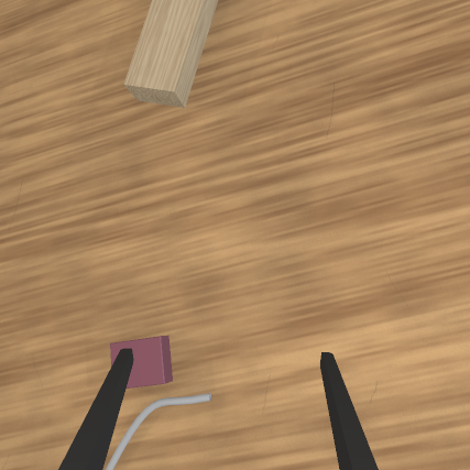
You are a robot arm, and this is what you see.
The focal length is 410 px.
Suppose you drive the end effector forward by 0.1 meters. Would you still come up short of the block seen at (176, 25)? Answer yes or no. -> Yes
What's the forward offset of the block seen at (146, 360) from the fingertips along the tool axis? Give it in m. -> 0.092 meters
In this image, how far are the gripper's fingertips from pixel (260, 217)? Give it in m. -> 0.160 meters
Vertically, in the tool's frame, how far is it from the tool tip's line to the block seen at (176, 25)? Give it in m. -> 0.101 meters up
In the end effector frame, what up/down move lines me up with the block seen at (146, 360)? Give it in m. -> 0.096 meters down
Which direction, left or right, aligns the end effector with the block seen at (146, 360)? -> Left
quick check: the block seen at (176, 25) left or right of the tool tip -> Left
